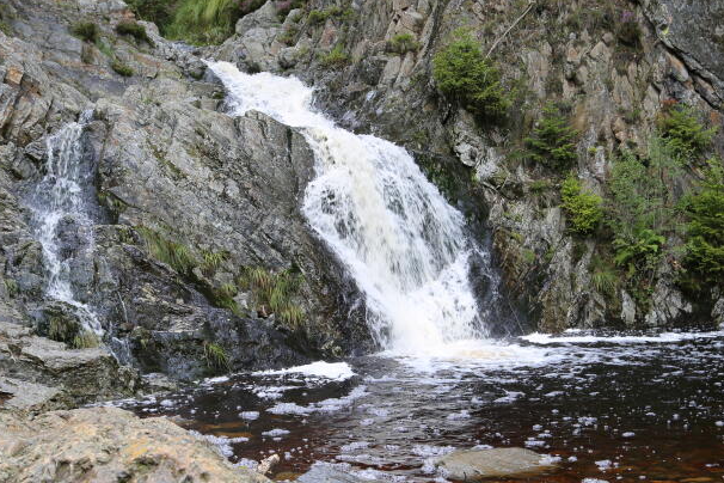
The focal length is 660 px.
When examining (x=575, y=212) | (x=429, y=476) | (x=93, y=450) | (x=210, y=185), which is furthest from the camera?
(x=575, y=212)

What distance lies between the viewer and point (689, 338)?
1466 centimetres

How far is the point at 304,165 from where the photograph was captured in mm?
17279

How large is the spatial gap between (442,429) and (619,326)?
1010 cm

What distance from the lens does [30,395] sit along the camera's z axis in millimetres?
8450

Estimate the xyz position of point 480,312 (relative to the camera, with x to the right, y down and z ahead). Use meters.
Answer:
(2.94, 1.77, 16.47)

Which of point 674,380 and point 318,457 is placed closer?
point 318,457

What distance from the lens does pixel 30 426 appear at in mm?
3622

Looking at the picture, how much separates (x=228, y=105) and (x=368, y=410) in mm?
13346

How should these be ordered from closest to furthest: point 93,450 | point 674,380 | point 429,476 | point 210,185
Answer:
point 93,450, point 429,476, point 674,380, point 210,185

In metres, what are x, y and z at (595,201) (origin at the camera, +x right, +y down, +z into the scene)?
(6.27, -1.07, 17.94)

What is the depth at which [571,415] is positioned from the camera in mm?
8761

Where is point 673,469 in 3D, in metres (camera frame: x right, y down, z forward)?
(3.09, 2.27, 6.62)

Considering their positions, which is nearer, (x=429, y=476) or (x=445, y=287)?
(x=429, y=476)

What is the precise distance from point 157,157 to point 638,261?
12336 millimetres

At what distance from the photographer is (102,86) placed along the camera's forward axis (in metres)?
18.8

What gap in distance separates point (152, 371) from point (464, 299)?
26.3ft

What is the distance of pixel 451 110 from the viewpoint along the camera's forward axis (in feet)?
66.0

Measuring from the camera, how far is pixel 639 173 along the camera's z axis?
18074 millimetres

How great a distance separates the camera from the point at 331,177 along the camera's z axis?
17.2 m

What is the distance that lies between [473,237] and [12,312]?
449 inches

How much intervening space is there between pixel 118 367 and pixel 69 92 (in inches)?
374

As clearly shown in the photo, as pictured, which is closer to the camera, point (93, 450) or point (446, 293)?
point (93, 450)
